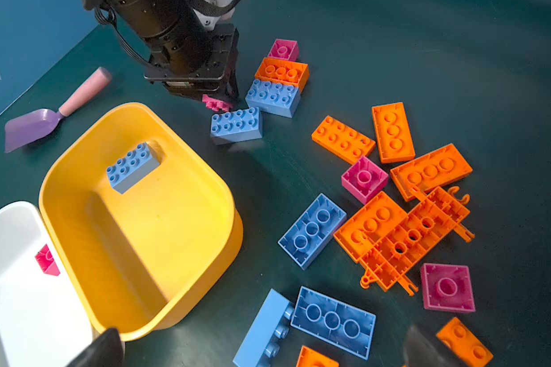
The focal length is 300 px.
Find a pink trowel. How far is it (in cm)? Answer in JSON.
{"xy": [34, 124], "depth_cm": 50.7}
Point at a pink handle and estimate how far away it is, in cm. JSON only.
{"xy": [99, 80], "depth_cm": 49.9}
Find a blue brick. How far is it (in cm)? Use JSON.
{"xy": [306, 237], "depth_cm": 29.2}
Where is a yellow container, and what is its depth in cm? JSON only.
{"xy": [146, 245], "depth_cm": 35.4}
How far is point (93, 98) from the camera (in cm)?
51.2
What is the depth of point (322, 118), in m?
0.36
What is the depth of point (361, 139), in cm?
32.3
